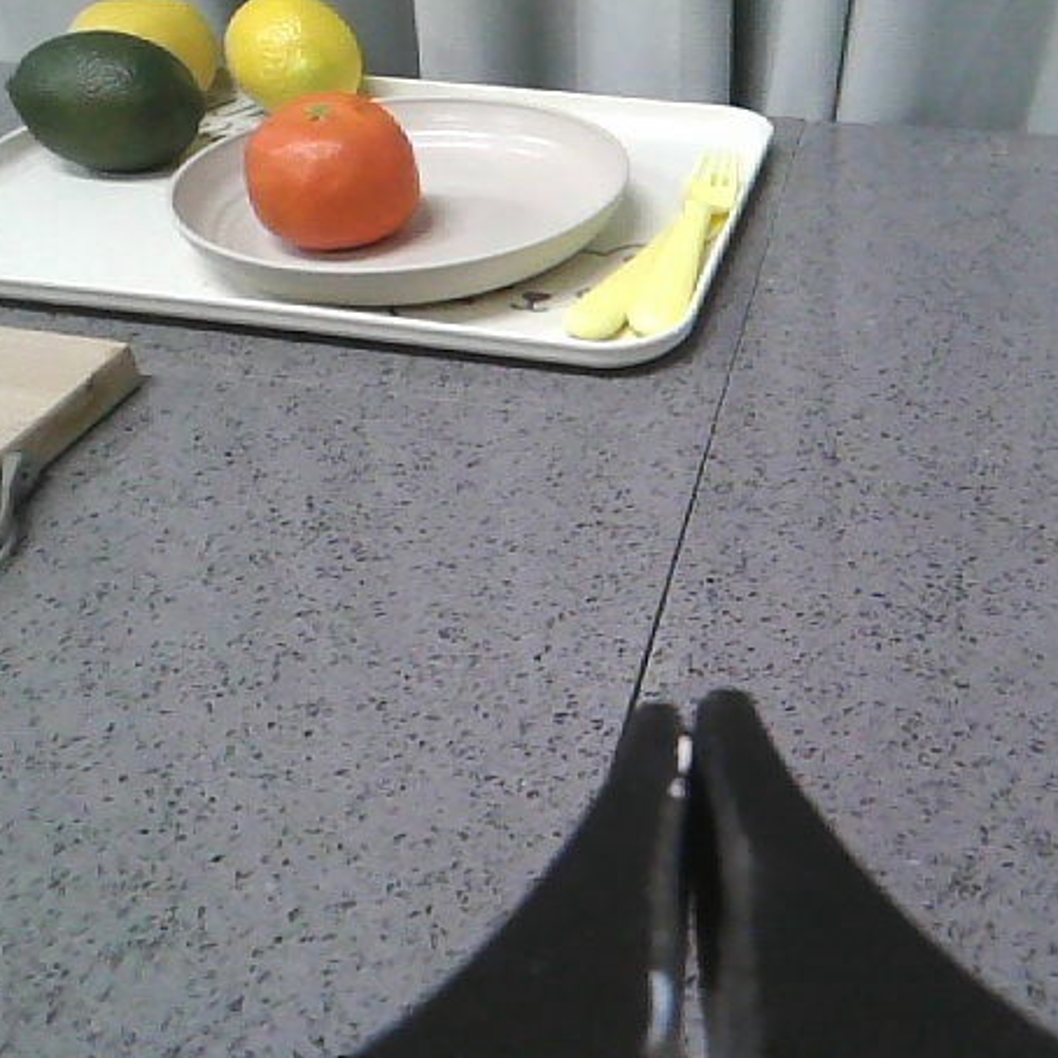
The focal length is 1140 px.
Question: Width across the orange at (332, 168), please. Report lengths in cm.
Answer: The width of the orange at (332, 168) is 7 cm.

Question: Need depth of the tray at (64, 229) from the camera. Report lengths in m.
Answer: From the viewpoint of this photo, the tray at (64, 229) is 0.53 m away.

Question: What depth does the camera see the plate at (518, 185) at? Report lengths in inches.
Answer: The distance between the lens and the plate at (518, 185) is 23 in.

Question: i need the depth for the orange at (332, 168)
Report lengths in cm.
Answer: Measured from the camera, the orange at (332, 168) is 47 cm away.

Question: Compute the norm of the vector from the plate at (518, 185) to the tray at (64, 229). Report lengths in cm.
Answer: The straight-line distance between the plate at (518, 185) and the tray at (64, 229) is 21 cm.

